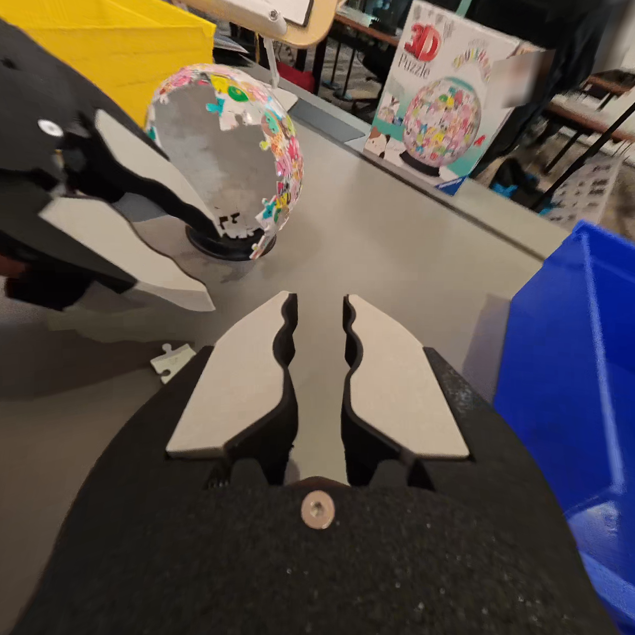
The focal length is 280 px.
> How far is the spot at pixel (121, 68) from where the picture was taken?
Approximately 0.315 m.
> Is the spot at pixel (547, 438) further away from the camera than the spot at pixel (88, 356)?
Nope.
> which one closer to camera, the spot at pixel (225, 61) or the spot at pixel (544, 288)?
The spot at pixel (544, 288).
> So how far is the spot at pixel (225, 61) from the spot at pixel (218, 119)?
Approximately 0.653 m.
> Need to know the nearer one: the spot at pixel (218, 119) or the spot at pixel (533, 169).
The spot at pixel (218, 119).
